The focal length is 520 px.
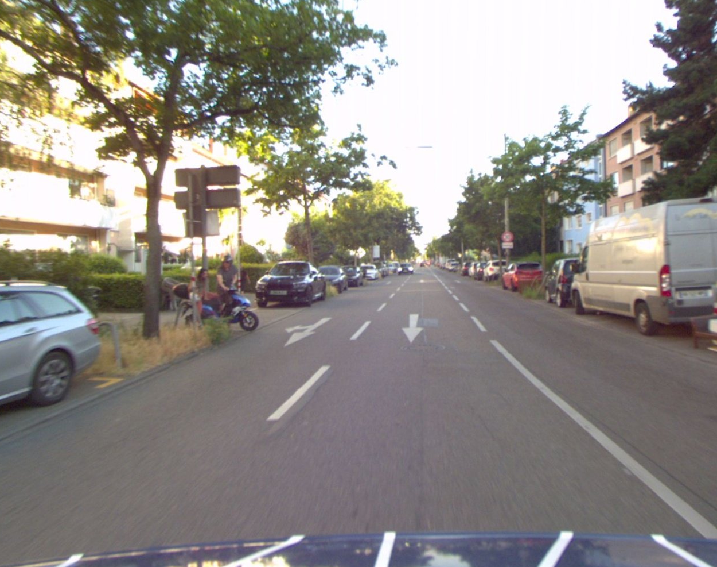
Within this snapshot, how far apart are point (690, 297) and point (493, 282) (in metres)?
25.8

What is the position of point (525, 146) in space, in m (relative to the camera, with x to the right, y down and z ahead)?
(6.92, -5.58, 20.76)

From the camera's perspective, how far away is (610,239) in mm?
12021

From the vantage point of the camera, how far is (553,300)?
53.3 feet

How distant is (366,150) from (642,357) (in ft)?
62.5

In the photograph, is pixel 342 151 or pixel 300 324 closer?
pixel 300 324

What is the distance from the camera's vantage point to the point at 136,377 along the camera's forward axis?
27.8ft

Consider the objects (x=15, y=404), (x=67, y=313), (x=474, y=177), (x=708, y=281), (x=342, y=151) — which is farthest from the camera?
(x=474, y=177)

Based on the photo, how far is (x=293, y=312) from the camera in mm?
18342

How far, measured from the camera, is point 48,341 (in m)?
6.53

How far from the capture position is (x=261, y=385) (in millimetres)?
7690

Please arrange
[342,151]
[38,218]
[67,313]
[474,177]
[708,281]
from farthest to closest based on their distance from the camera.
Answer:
[474,177] → [342,151] → [38,218] → [708,281] → [67,313]

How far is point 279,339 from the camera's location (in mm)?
12037

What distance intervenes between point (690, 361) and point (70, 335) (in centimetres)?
953

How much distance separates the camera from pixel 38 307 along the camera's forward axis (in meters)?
6.57

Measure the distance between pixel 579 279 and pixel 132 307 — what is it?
14726 mm

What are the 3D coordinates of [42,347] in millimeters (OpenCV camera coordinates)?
(-3641, 741, 6363)

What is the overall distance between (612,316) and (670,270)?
2.82 meters

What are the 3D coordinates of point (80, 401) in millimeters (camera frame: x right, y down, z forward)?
(-3656, 1560, 7263)

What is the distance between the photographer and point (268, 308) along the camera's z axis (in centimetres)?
1993

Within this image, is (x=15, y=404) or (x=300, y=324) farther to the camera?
(x=300, y=324)

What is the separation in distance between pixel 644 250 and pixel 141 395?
9.41 m

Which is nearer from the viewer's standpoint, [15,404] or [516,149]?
[15,404]
